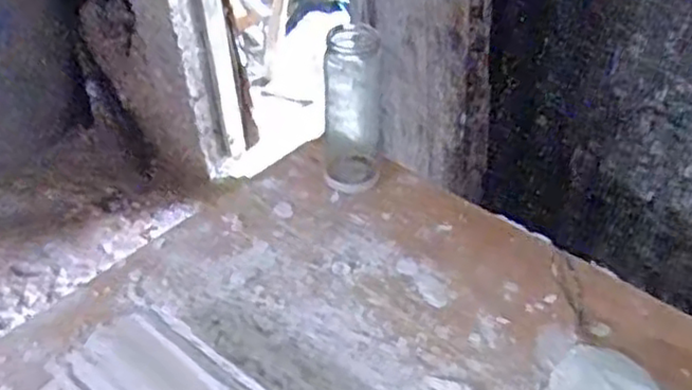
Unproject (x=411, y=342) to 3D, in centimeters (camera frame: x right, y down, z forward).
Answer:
(5.9, 13.3, 66.6)

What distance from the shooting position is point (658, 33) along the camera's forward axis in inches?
43.35

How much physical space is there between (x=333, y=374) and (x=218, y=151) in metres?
1.440

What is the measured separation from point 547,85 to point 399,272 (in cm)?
64.8

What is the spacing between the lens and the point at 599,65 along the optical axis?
3.892 feet

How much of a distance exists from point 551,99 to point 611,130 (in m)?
0.110

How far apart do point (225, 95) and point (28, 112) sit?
69.5 centimetres

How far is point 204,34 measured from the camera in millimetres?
1805

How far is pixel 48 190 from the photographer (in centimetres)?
223.5

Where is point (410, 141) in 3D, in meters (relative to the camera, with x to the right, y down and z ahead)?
(0.108, -0.090, 1.251)

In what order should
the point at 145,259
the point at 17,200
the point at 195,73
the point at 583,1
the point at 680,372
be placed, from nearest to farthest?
the point at 680,372, the point at 145,259, the point at 583,1, the point at 195,73, the point at 17,200

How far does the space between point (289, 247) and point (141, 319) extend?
18.7 centimetres

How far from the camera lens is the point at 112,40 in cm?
215.8

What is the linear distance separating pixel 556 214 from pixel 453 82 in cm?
44.7

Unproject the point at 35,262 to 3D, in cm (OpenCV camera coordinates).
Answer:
(-80.0, 17.3, 190.6)

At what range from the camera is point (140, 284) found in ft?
2.361

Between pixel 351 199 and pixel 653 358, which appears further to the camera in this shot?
pixel 351 199

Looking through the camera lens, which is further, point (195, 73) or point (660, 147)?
point (195, 73)

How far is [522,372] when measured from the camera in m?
0.641

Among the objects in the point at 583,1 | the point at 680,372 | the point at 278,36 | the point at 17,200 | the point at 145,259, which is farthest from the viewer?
the point at 278,36

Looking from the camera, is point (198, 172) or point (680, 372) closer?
point (680, 372)

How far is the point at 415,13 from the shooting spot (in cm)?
110.6

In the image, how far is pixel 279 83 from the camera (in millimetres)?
2497
